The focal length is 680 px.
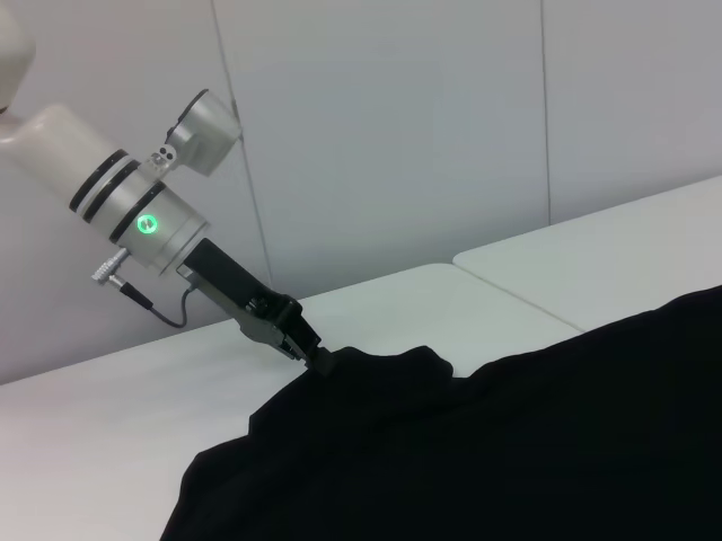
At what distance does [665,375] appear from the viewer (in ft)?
1.70

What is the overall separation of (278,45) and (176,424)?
42.7cm

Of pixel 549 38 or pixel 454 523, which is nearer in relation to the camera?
pixel 454 523

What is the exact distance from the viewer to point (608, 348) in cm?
56.7

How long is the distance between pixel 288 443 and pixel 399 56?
19.36 inches

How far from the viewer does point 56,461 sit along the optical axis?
547 millimetres

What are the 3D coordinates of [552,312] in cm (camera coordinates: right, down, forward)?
(17.6, 3.8, 65.3)

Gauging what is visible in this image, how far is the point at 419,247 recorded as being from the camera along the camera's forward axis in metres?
0.89

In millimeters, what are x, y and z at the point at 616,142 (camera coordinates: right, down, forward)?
(332, -174, 920)

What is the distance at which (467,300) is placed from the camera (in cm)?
71.0

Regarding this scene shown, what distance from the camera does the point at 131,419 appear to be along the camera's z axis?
23.20 inches

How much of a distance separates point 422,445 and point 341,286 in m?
0.41

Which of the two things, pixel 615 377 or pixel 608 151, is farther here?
pixel 608 151

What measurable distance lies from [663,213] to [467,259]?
0.865ft

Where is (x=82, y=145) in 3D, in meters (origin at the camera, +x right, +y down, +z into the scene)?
(-0.195, -0.087, 0.471)

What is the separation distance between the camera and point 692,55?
35.32 inches

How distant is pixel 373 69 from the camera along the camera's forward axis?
797 mm

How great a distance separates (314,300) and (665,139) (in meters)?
0.54

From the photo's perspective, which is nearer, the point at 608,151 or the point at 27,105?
the point at 27,105

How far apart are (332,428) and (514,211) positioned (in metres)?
0.50

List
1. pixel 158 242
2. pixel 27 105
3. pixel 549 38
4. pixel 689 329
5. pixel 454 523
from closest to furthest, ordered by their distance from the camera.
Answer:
pixel 454 523 < pixel 158 242 < pixel 689 329 < pixel 27 105 < pixel 549 38

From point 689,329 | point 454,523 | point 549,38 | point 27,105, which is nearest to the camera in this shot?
point 454,523

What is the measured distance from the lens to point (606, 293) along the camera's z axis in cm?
67.3
